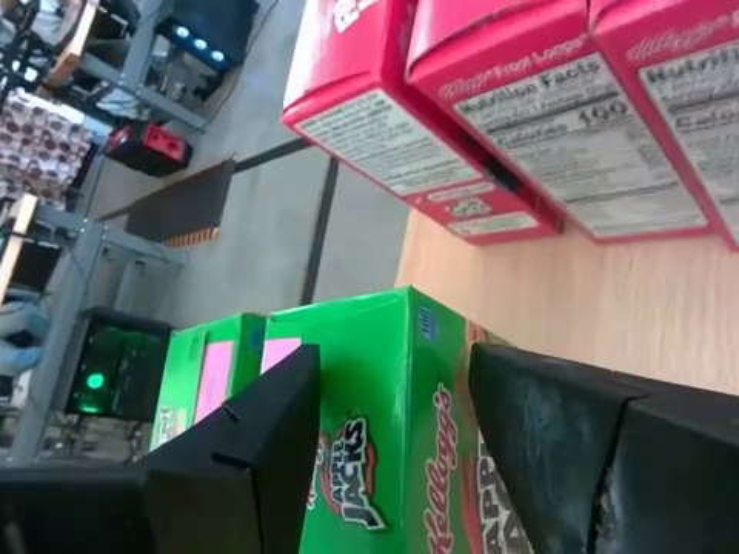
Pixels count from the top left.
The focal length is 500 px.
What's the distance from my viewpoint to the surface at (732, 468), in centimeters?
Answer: about 4.5cm
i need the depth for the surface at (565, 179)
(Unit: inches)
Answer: about 5.9in
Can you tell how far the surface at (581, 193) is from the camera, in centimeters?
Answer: about 15.6cm
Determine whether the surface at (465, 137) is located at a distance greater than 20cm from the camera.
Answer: no
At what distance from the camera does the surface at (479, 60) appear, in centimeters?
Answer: about 10.6cm
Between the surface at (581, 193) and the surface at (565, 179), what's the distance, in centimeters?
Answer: about 1.1cm
